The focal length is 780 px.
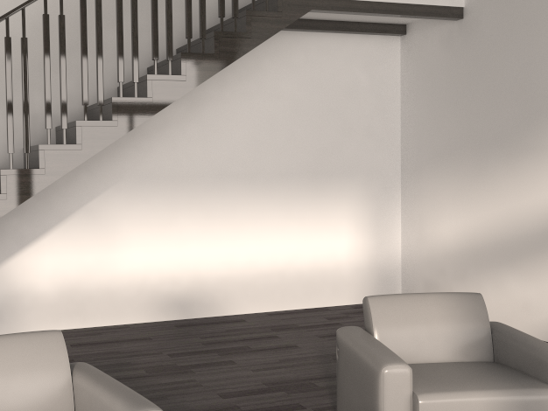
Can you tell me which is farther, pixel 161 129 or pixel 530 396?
pixel 161 129

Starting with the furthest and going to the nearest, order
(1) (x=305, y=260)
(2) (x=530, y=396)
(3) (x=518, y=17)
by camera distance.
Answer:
(1) (x=305, y=260) > (3) (x=518, y=17) > (2) (x=530, y=396)

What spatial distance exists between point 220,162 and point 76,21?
1.80 meters

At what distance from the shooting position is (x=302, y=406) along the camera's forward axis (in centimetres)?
460

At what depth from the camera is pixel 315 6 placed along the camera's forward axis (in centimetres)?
642

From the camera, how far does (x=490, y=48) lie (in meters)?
6.72

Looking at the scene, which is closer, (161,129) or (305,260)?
(161,129)

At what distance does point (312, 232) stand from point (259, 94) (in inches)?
56.6

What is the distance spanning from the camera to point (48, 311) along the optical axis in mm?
6597

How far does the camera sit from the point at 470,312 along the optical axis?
4.22 metres

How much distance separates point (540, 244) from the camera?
20.6 ft

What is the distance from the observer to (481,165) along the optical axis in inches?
271

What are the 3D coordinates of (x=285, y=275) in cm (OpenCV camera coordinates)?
(11, 68, 752)

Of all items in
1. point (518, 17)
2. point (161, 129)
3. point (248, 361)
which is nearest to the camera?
point (248, 361)

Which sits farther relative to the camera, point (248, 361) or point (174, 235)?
point (174, 235)

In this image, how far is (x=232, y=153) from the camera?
7235mm

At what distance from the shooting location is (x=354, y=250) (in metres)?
7.83

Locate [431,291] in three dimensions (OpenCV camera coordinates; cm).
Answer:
(150, 83, 761)

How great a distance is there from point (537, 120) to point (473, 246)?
1319mm

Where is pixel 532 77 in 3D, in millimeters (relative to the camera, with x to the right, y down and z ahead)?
(2034, -1014, 6293)

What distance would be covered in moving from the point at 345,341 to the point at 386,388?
1.98 feet

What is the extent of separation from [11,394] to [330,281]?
192 inches

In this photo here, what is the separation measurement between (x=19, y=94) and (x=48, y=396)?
12.6 ft
